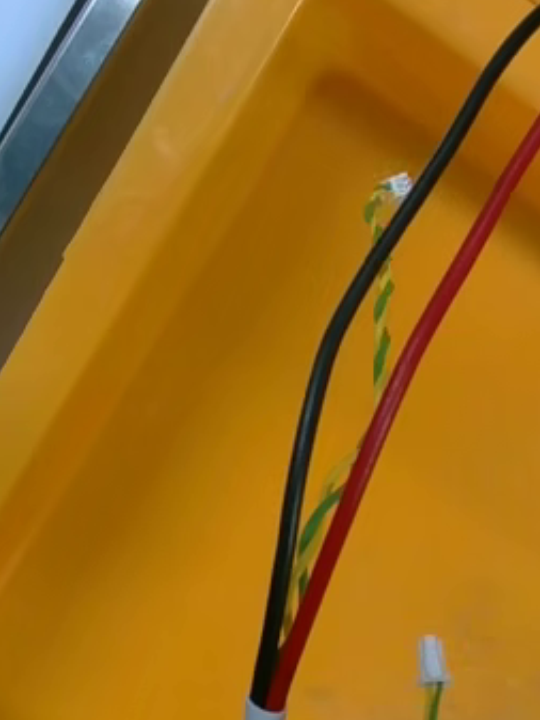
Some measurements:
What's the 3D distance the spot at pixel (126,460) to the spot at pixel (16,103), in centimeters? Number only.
10.6
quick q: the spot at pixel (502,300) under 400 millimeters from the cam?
Yes.
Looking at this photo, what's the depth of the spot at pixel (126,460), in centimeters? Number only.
25.6
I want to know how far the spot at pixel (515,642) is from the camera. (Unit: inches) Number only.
10.1
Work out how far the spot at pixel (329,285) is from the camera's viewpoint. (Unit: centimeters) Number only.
24.7
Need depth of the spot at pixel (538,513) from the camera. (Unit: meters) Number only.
0.252
